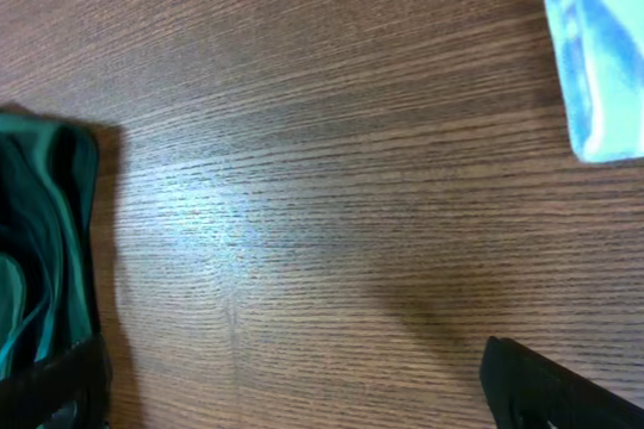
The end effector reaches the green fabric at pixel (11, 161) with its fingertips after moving 0.14 meters to the left, 0.02 meters up and 0.11 meters forward.
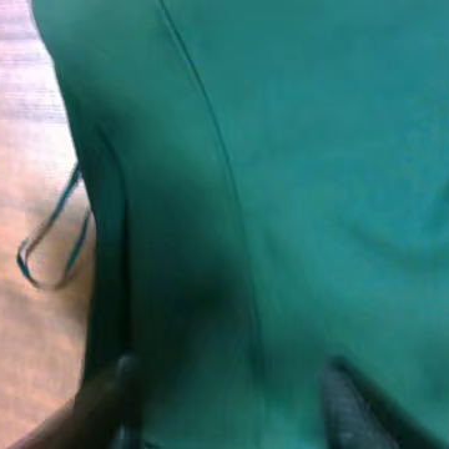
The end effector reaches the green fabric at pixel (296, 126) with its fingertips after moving 0.02 meters to the right, 0.04 meters up and 0.09 meters forward.
